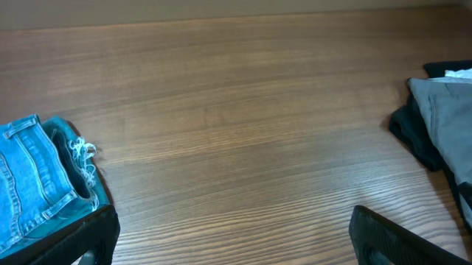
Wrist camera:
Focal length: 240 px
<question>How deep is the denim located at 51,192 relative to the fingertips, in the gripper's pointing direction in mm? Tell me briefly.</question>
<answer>203 millimeters.</answer>
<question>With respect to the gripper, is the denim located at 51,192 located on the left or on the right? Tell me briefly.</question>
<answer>My answer: left.</answer>
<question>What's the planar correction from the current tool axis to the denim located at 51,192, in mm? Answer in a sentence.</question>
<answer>It's 272 millimeters to the left and 160 millimeters down.</answer>
